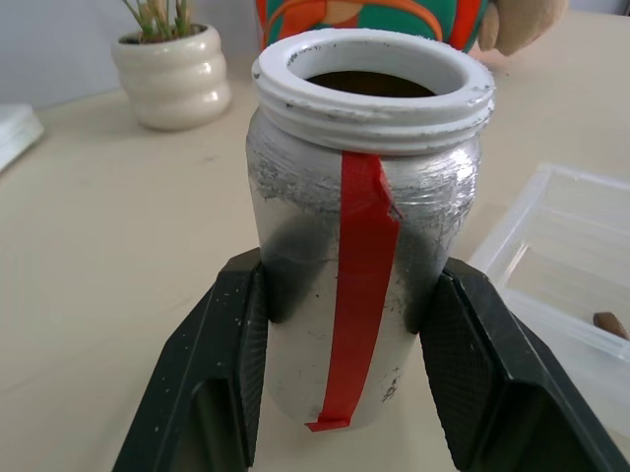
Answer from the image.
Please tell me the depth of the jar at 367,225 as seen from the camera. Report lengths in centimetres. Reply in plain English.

I'd say 6.4 centimeters.

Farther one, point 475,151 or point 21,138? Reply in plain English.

Farther: point 21,138

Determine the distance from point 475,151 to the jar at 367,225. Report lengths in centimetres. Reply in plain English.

My estimate is 2.4 centimeters.

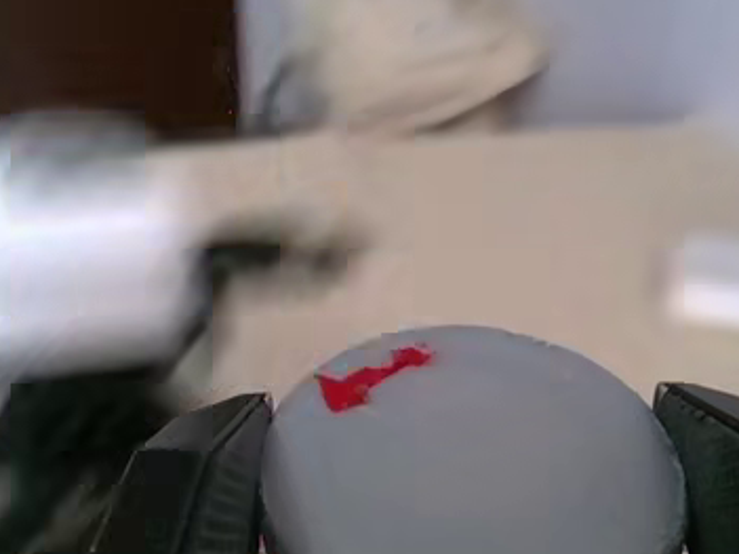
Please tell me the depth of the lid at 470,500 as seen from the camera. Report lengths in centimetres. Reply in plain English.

I'd say 8.8 centimeters.

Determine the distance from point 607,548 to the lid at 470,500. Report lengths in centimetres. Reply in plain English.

My estimate is 1.5 centimeters.

